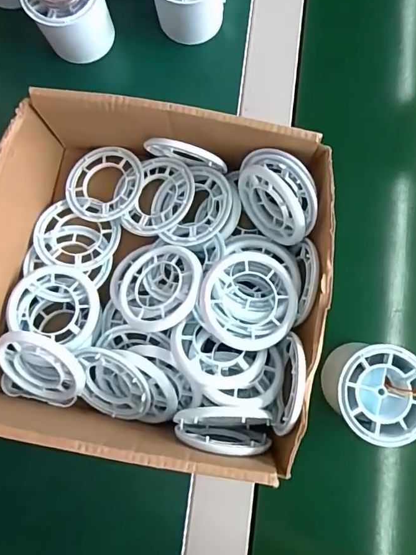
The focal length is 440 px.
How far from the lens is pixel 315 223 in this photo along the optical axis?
269 mm

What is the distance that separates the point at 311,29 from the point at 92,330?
63.60 inches

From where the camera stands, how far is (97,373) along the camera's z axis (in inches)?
11.70

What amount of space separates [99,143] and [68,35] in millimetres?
78

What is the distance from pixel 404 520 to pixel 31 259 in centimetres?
61.9

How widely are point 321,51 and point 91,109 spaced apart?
163.1cm

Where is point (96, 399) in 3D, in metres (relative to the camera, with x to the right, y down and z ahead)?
(-0.072, 0.077, 0.299)

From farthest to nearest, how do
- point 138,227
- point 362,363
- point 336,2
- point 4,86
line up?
point 336,2
point 4,86
point 138,227
point 362,363

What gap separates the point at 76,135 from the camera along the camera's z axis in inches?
11.98

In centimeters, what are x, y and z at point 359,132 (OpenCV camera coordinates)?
(64.0, -61.1, 180.5)

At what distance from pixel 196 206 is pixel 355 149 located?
5.747 ft

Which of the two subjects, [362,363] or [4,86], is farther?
[4,86]

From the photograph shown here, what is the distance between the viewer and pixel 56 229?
315mm

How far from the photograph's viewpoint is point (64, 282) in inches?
11.68

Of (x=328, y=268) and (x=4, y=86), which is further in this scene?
(x=4, y=86)

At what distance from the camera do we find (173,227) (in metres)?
0.293

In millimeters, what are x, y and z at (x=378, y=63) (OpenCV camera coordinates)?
(628, -789, 1547)

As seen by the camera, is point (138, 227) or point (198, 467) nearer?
point (198, 467)

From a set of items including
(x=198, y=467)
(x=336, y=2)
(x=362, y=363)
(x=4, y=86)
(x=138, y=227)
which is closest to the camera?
(x=198, y=467)

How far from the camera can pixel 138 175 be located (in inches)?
12.14

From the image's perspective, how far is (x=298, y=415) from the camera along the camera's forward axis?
248 mm

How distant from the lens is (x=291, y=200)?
0.848 feet

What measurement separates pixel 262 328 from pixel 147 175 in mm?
136
